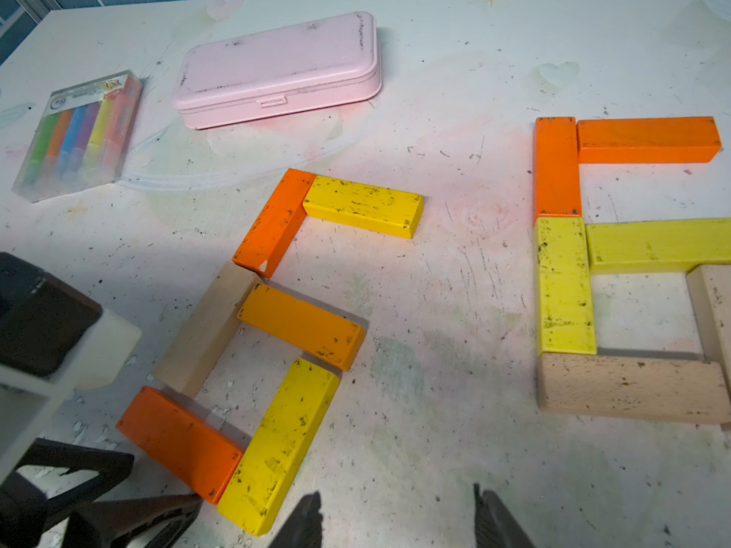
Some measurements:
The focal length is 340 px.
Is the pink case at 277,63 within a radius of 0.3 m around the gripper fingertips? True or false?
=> false
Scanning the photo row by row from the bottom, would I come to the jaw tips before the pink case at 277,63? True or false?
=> true
